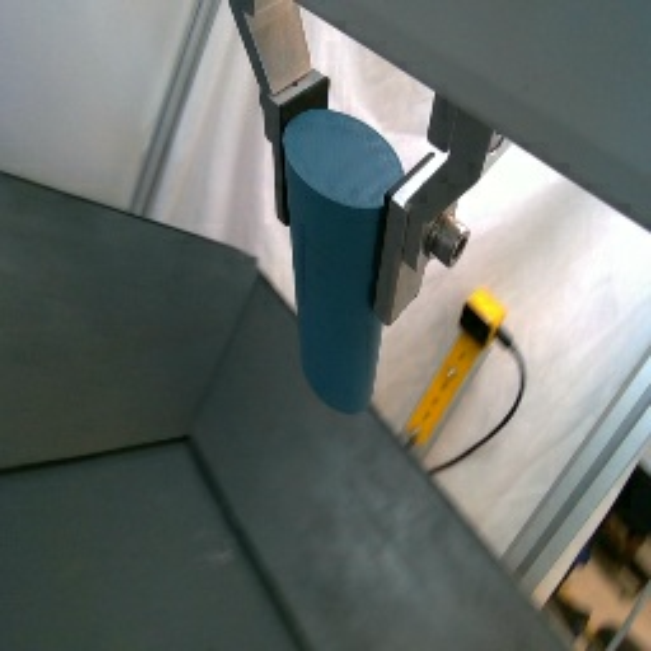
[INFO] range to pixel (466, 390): 57 centimetres
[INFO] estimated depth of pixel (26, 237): 39 centimetres
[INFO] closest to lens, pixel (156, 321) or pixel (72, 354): pixel (72, 354)
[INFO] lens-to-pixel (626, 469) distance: 44 centimetres
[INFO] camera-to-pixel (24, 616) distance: 30 centimetres
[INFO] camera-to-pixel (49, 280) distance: 40 centimetres
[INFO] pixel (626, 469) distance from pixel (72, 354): 61 centimetres
